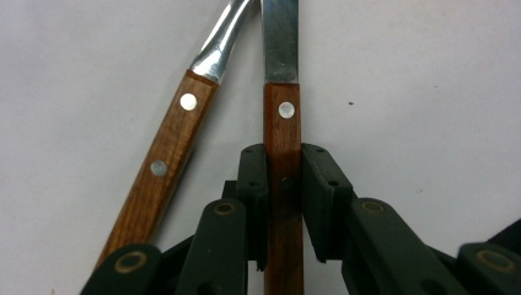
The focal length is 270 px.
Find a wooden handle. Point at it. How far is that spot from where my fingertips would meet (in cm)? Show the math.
Where the fingertips would meet: at (283, 165), depth ~ 11.4 cm
Wooden handle: at (149, 198), depth ~ 10.4 cm
Forward = object depth - fingertip depth = 10.4 - 11.4 = -1.0 cm
Right of the fingertips ~ -5.3 cm
Down from the fingertips ~ 1.2 cm
Distance = sqrt(forward**2 + right**2 + down**2) = sqrt((-1.0)**2 + (-5.3)**2 + 1.2**2) = 5.5 cm
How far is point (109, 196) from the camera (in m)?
0.113
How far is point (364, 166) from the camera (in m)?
0.111
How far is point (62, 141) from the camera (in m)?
0.111
